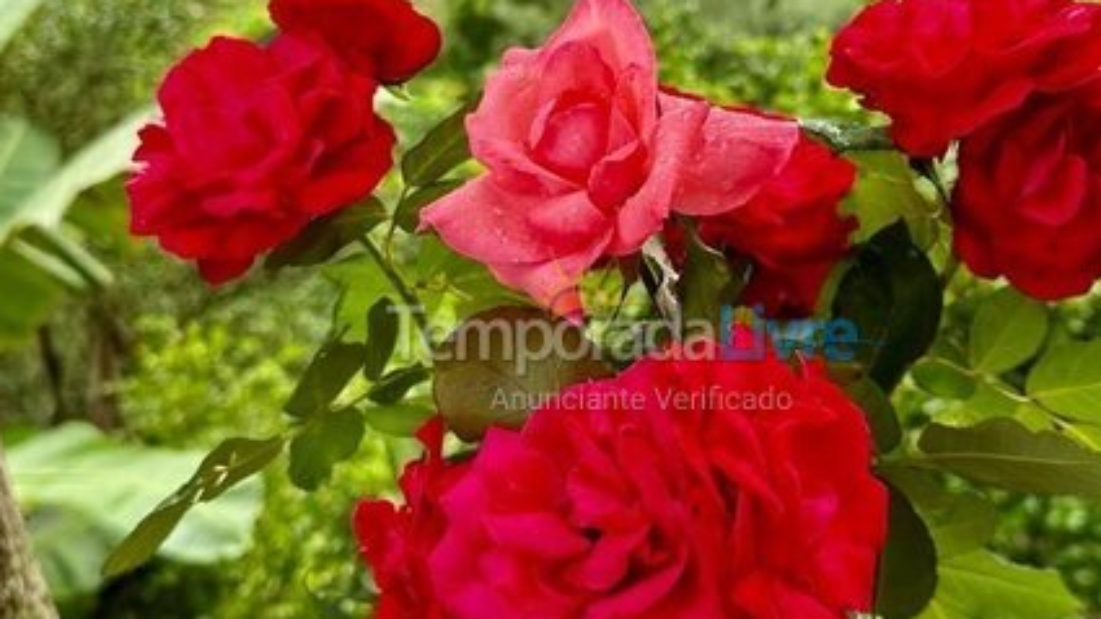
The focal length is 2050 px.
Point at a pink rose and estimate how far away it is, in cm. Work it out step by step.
Position in the image: (594, 156)
Opposite edges: (428, 226), (791, 120)
Span in the image = sqrt((791 - 428)^2 + (226 - 120)^2) = 378 px
True span: about 10.4 cm
Distance = focal length * true span / span in the image = 2050 * 10.4 / 378 = 56.4 cm
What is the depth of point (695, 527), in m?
0.525
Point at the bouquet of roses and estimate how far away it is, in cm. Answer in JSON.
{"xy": [708, 405], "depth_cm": 53.8}
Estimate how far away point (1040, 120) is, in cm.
58.2
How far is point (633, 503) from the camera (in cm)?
52.8
